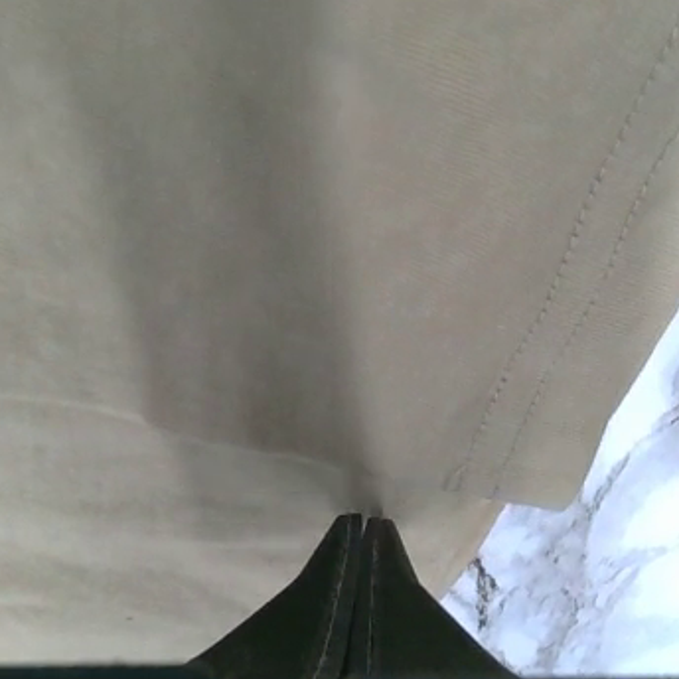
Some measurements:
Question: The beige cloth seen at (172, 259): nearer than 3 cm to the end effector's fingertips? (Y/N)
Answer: N

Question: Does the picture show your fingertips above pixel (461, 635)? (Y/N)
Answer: Y

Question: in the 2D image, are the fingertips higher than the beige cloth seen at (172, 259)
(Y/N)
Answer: N

